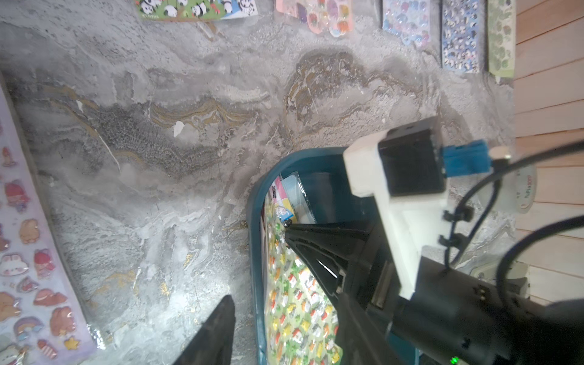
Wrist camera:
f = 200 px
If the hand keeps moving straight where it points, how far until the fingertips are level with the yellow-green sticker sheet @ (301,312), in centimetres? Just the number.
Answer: 7.0
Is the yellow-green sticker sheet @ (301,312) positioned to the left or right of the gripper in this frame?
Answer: right
